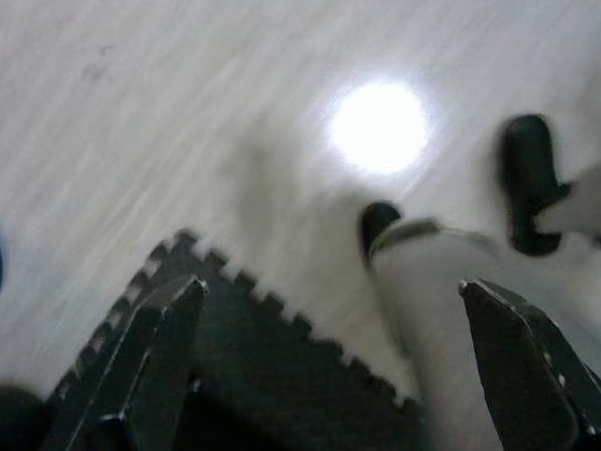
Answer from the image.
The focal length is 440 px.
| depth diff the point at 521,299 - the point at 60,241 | -55.7 cm |
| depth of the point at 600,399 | 6.7 cm |
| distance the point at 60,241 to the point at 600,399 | 70.3 cm |
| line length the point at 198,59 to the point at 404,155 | 30.9 cm |
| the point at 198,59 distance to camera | 59.8 cm |
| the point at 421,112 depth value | 59.1 cm |
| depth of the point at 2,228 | 64.6 cm |
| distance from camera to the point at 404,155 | 59.9 cm |
